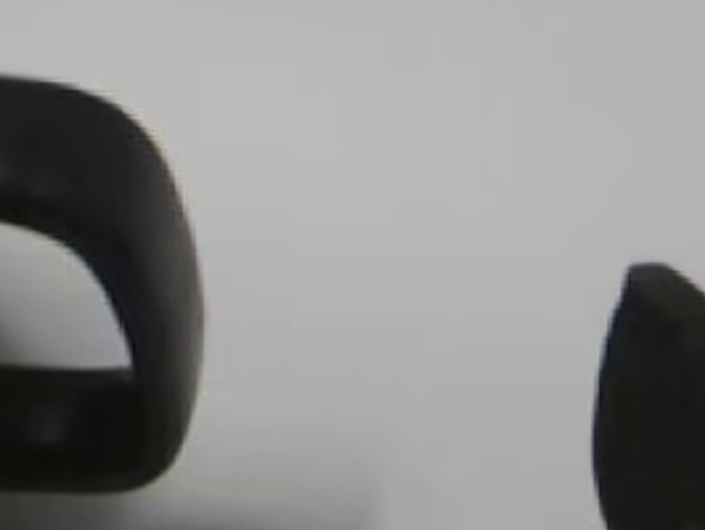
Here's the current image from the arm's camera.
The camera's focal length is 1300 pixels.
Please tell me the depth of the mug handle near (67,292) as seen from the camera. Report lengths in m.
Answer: Approx. 0.177 meters
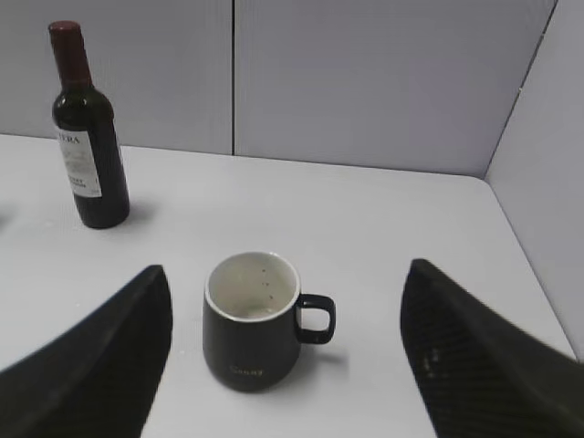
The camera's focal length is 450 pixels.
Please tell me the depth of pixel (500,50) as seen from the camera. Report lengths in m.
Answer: Approx. 0.569 meters
